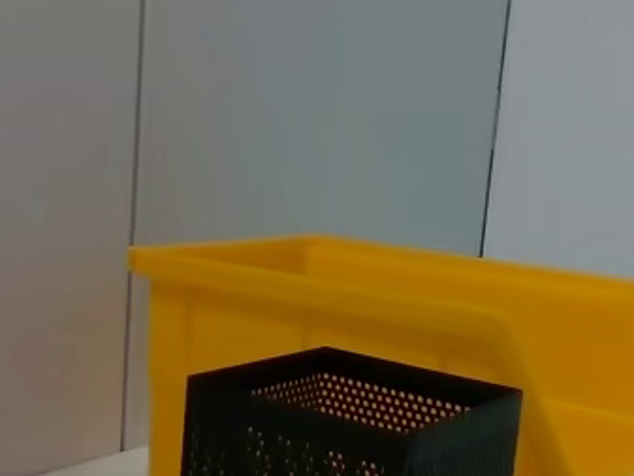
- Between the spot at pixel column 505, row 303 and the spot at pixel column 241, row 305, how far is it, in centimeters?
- 13.7 cm
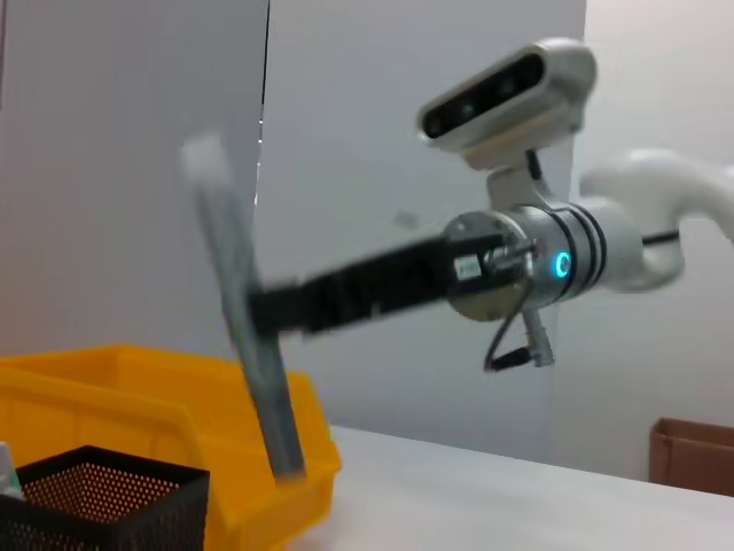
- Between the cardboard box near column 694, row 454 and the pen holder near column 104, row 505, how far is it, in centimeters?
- 232.5 cm
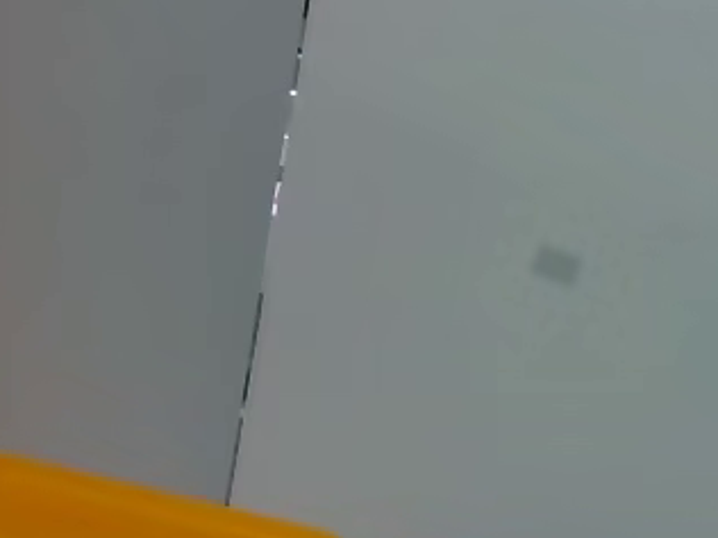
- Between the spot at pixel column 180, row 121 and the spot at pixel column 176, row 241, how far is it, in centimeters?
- 7.3 cm
